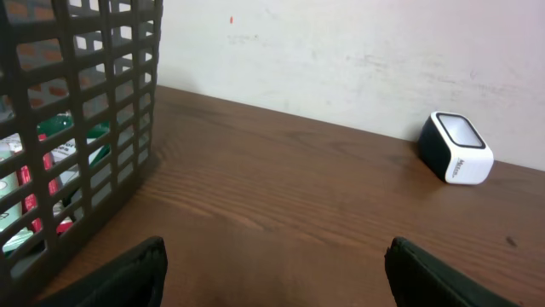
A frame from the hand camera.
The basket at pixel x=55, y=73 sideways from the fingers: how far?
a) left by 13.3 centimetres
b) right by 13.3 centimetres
a
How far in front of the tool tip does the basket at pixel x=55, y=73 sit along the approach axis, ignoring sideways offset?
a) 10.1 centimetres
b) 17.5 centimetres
a
